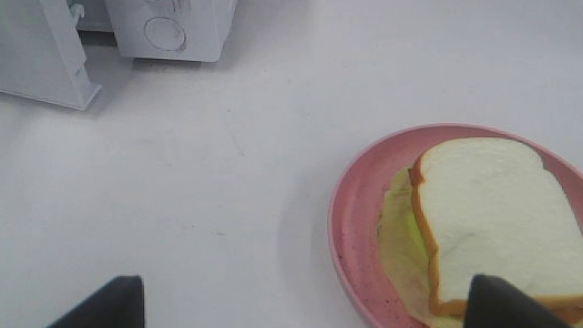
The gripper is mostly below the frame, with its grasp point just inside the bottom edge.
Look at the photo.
After going 0.2 metres forward, am I still short of the flush round button at x=165, y=32? Yes
Given the gripper's current pointing direction, how far ahead of the fingertips is the round pink plate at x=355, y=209? 0.281 metres
which direction should the robot hand go, and how much, to face the flush round button at x=165, y=32 straight on 0.116 metres to the left, then 0.012 metres up
Could you work out how far sideways the hand needs to shift to line up with the round pink plate? 0.043 metres to the right
